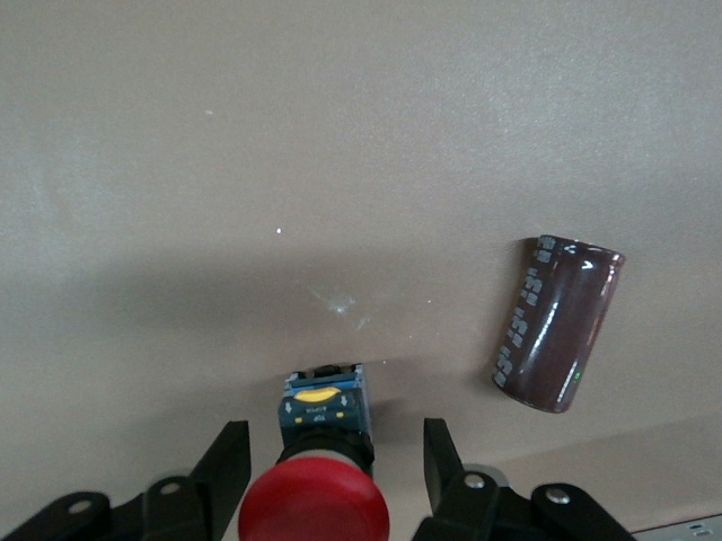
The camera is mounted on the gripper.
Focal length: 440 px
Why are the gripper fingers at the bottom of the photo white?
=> The gripper fingers are black, not white.
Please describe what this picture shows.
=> The picture shows a red push-button switch positioned between two black gripper fingers, with a dark brown cylindrical component lying to the right on a plain greyish-beige surface.
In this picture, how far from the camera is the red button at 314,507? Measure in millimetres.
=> 106
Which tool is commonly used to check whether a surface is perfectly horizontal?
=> A spirit level
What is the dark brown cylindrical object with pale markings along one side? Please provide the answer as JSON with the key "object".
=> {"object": "capacitor"}
